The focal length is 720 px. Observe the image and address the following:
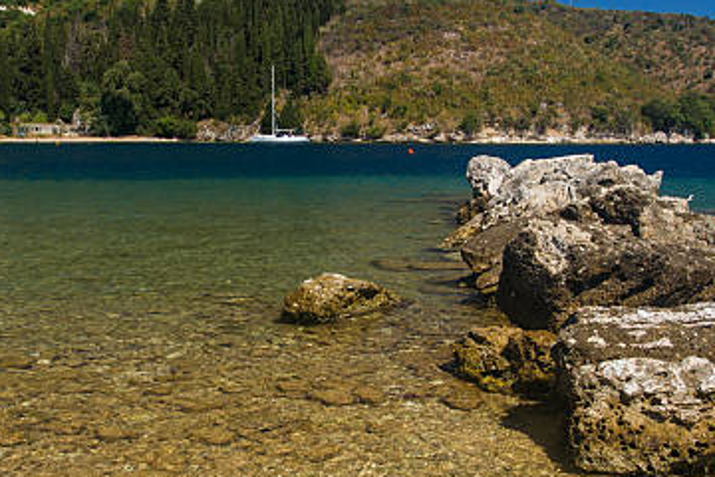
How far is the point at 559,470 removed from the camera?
277 inches

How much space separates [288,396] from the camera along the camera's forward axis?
892 cm

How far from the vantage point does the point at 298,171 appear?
61180 mm

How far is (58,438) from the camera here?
24.9ft

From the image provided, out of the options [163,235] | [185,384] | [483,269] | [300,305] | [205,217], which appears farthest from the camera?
[205,217]

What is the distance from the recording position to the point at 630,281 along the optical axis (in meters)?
10.3

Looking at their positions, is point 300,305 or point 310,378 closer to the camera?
point 310,378

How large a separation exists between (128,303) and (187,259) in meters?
4.94

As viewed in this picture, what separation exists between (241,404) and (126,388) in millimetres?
1618

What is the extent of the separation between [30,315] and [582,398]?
981 centimetres

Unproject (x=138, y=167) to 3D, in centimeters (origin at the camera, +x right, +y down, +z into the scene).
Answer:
(-1971, -633, 6431)

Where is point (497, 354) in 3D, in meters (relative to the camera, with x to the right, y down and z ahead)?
(1.83, 1.52, 9.38)

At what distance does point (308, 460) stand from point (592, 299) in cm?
515

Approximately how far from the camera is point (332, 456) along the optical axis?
7.31 m

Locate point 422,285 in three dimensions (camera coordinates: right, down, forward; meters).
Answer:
(1.41, 1.02, 15.68)

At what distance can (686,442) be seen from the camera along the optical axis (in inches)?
270

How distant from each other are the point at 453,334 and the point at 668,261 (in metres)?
3.48

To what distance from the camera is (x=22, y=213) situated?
96.6ft

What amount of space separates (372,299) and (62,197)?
28.4 meters

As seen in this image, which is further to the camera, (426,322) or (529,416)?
(426,322)

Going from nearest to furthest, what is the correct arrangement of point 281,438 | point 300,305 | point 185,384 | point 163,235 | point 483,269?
point 281,438 → point 185,384 → point 300,305 → point 483,269 → point 163,235

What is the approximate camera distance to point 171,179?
50940 millimetres

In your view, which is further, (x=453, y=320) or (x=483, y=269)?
(x=483, y=269)
